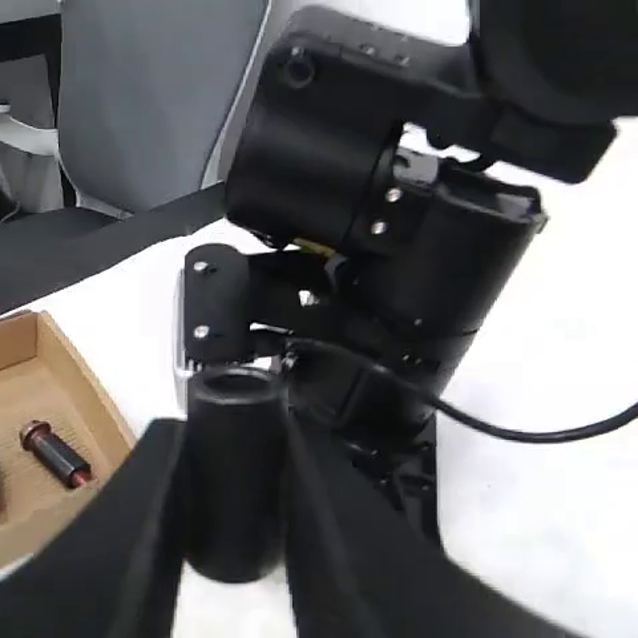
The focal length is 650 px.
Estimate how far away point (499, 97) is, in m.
0.209
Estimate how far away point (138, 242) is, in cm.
61.2
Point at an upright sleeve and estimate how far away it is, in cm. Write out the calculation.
Pixel: (233, 505)
Edge pixels: (233, 367), (233, 582)
Size in the image = 582 - 367 = 215 px
Real size: about 3.5 cm
Distance from the camera = focal length * real size / size in the image = 650 * 3.5 / 215 = 10.6 cm
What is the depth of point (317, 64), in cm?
21.5
